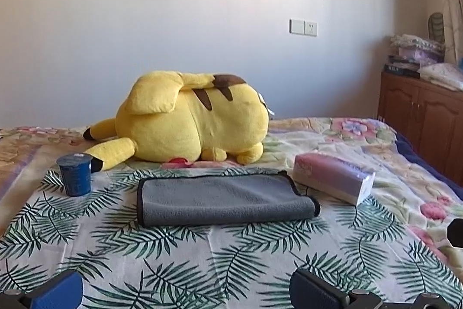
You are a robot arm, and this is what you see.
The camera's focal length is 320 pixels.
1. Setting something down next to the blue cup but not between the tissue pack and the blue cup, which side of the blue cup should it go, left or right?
Left
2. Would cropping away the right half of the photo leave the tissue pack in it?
No
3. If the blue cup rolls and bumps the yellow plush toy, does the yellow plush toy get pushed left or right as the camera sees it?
Right
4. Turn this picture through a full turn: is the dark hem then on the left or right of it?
Left
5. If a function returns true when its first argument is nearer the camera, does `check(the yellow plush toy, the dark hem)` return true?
No
